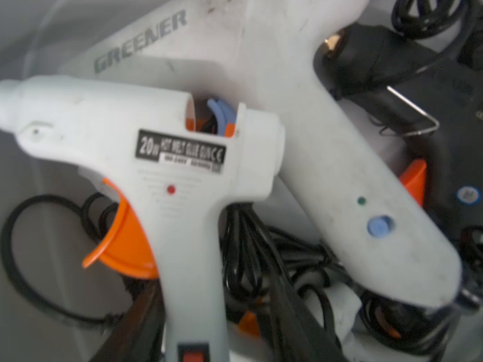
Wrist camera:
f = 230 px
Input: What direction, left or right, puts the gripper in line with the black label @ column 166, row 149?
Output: left
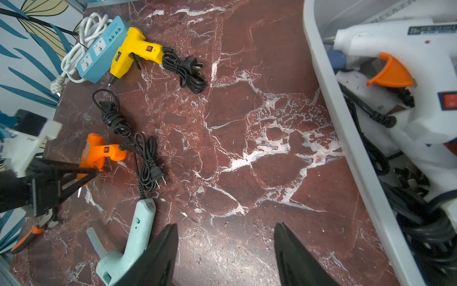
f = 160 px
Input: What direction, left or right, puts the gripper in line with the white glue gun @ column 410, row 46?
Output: right
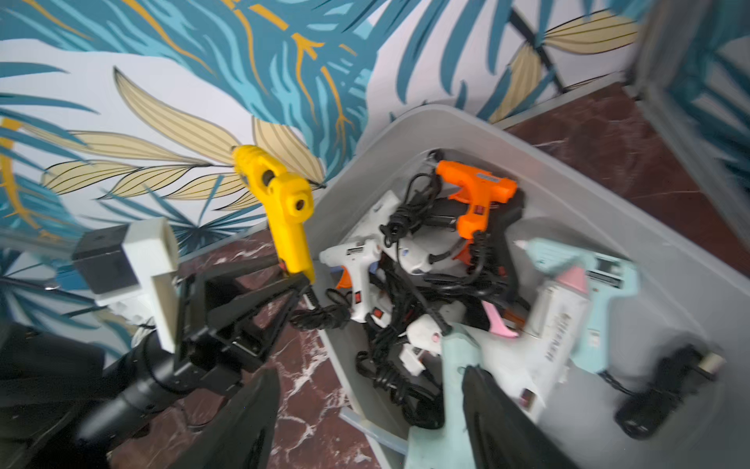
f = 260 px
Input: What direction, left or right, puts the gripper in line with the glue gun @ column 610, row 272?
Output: right
